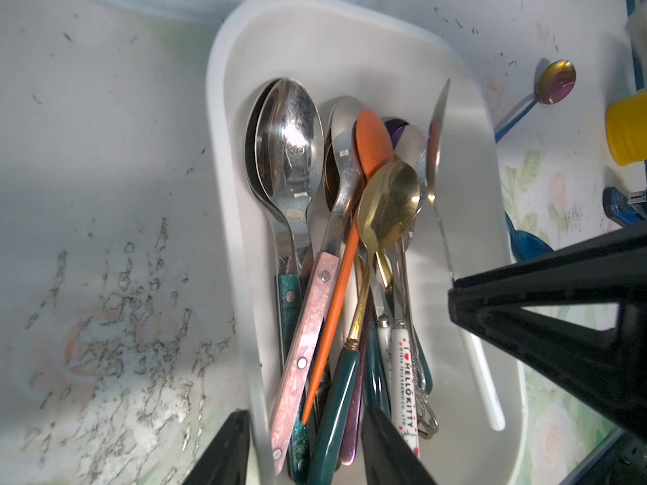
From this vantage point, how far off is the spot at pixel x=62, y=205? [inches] 4.7 in
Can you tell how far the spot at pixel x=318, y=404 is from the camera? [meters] 0.153 m
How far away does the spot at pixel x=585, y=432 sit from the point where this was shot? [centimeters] 34.8 cm
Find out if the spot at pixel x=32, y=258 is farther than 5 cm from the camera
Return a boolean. True
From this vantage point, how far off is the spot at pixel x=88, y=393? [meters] 0.116 m
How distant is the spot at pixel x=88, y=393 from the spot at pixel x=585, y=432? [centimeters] 51.7 cm
